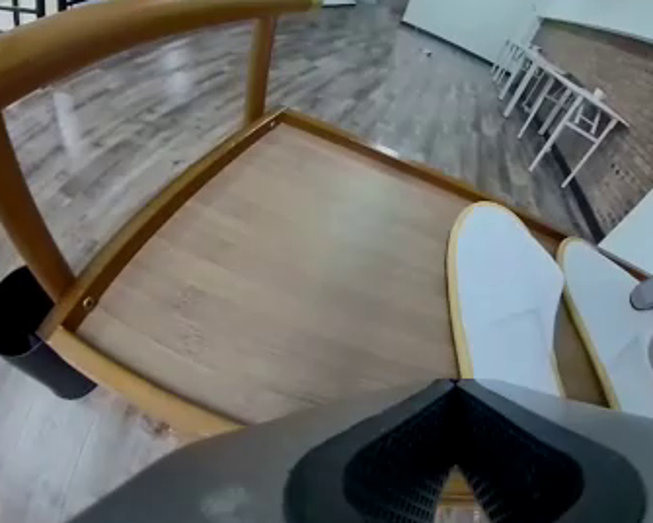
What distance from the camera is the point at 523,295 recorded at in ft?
0.710

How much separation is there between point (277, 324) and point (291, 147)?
0.188 m

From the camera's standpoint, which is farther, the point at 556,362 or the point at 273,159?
the point at 273,159

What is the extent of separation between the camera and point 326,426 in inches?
3.30

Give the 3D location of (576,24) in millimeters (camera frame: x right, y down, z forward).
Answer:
(2830, -3101, 2126)

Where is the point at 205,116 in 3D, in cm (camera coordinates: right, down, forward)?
(-65.7, -71.0, 149.3)

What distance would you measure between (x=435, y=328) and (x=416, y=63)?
12.531 ft

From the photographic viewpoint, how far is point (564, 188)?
181.3 cm

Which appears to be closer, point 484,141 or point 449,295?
point 449,295

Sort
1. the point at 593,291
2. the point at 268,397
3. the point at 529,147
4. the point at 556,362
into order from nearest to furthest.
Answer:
1. the point at 268,397
2. the point at 556,362
3. the point at 593,291
4. the point at 529,147

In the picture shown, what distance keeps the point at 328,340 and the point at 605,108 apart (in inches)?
98.16

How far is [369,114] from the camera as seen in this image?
1.851 metres

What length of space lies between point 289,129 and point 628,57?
304.6 cm

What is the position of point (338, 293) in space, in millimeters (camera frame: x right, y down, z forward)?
(7, 22, 205)

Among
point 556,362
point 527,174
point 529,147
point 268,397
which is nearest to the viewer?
point 268,397

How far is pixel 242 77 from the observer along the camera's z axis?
184.8cm

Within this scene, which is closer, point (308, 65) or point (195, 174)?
point (195, 174)

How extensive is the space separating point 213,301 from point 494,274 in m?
0.215

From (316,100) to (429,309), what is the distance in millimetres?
1930

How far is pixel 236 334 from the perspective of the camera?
7.04 inches

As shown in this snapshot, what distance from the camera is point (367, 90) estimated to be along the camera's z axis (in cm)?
210.8

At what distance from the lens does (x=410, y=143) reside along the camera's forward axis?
1703 millimetres

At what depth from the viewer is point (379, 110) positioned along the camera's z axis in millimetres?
1919
